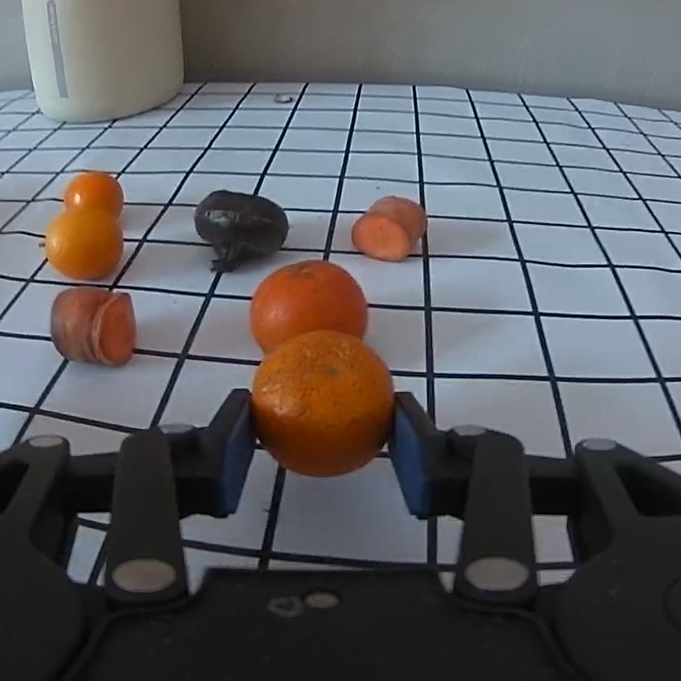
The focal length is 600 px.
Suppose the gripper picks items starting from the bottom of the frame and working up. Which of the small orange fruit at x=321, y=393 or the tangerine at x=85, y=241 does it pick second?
the tangerine

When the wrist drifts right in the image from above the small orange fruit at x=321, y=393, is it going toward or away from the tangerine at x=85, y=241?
away from

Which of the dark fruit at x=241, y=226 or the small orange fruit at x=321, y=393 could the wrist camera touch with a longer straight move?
the dark fruit

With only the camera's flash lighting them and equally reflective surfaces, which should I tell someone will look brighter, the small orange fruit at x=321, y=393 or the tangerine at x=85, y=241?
the small orange fruit

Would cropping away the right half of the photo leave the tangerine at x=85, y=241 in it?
yes

